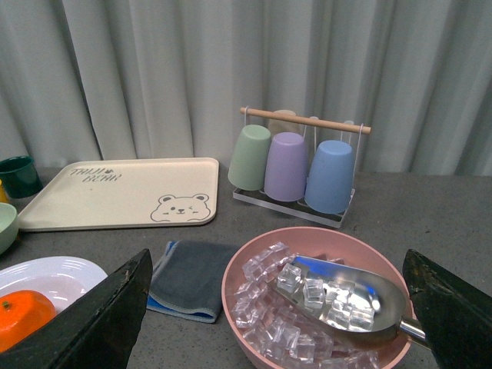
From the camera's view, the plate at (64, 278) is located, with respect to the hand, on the left.
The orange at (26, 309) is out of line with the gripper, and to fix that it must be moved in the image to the right.
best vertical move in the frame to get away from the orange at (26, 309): up
